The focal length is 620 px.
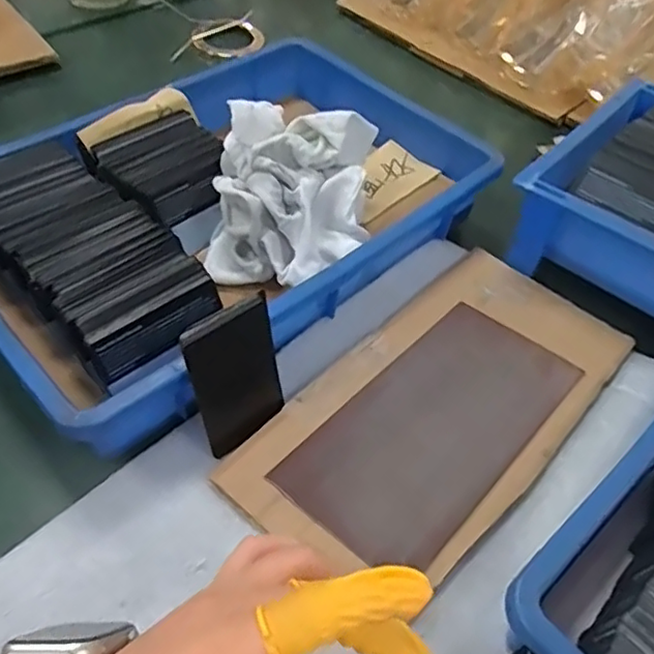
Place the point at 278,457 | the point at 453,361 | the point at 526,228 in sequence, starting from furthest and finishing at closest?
the point at 526,228, the point at 453,361, the point at 278,457

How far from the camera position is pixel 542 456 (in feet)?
1.25

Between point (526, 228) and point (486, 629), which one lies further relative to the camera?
point (526, 228)

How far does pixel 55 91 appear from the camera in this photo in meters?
0.60

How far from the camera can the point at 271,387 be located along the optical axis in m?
0.38

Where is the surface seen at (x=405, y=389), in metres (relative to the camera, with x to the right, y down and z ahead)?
(0.049, 0.040, 0.395)

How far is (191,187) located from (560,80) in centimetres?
39.9

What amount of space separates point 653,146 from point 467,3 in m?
0.32

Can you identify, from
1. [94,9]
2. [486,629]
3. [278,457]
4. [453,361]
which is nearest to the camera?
[486,629]

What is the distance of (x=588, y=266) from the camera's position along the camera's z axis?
0.45 m

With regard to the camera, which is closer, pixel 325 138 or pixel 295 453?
pixel 295 453

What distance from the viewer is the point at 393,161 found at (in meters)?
0.53

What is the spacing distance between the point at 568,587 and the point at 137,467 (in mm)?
245

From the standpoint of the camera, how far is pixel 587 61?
60.6 cm

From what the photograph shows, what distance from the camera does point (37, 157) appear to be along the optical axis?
436 millimetres

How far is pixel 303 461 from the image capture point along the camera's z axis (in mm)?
360

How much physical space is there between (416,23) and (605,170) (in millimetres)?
356

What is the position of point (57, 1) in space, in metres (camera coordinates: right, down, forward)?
(-0.298, -0.359, 0.688)

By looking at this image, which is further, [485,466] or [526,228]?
[526,228]

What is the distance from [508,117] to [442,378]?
367 millimetres

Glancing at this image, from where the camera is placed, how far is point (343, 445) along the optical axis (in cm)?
36.9

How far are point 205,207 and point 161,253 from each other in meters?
0.08

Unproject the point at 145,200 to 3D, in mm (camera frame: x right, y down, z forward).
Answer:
(-124, -86, 425)
